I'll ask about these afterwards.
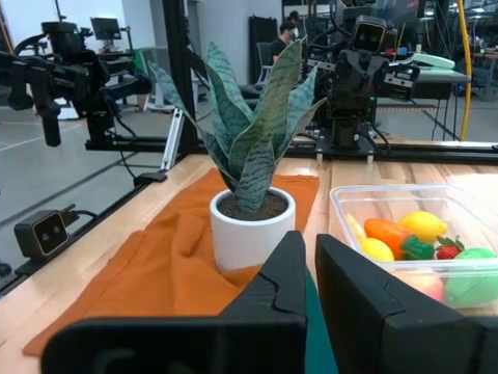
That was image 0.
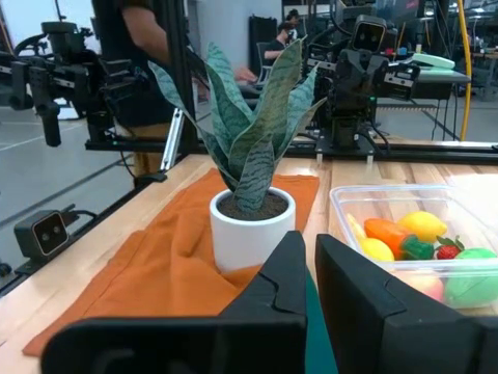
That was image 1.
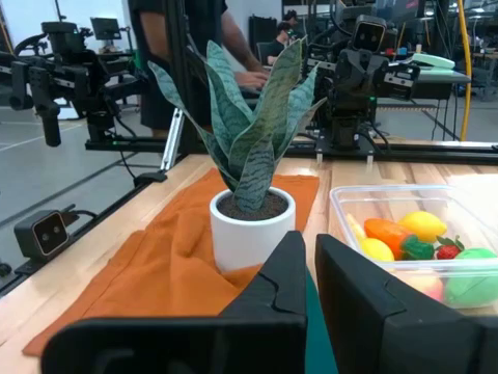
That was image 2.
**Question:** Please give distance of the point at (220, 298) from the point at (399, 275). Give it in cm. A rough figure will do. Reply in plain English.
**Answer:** Straight-line distance, the point at (220, 298) to the point at (399, 275): 17 centimeters.

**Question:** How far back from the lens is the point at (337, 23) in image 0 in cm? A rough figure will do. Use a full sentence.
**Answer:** The range from the camera to the point at (337, 23) in image 0 is 59 centimeters.

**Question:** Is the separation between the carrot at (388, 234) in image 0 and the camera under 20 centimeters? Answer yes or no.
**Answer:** No

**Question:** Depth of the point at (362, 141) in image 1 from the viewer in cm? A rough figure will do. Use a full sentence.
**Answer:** The camera is separated from the point at (362, 141) in image 1 by 76 centimeters.

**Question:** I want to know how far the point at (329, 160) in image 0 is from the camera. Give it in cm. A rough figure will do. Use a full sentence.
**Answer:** The depth of the point at (329, 160) in image 0 is 72 centimeters.

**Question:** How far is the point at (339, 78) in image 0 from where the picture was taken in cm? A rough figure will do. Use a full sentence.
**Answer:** The point at (339, 78) in image 0 sits 53 centimeters from the camera.

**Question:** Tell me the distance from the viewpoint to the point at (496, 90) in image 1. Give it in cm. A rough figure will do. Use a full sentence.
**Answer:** The point at (496, 90) in image 1 lies at roughly 457 centimeters from the camera.

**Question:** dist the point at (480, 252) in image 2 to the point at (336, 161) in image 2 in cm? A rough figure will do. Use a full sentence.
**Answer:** The distance of the point at (480, 252) in image 2 from the point at (336, 161) in image 2 is about 43 centimeters.

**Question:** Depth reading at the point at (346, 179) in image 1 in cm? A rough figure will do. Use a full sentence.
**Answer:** The point at (346, 179) in image 1 has a depth from the camera of 63 centimeters.

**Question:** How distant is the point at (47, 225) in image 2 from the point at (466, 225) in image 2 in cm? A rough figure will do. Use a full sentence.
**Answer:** A straight line from the point at (466, 225) in image 2 to the point at (47, 225) in image 2 would be 51 centimeters long.

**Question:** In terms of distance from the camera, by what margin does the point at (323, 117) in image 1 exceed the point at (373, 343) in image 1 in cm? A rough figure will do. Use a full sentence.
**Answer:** From the camera, the point at (323, 117) in image 1 is more distant than the point at (373, 343) in image 1 by 74 centimeters.

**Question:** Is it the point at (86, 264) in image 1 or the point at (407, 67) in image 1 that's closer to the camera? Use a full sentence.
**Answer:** Depth-wise, of the point at (86, 264) in image 1 and the point at (407, 67) in image 1, the nearer is the point at (86, 264) in image 1.

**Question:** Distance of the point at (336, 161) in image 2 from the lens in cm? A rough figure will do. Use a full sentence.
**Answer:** From where the picture was taken, the point at (336, 161) in image 2 is about 72 centimeters away.

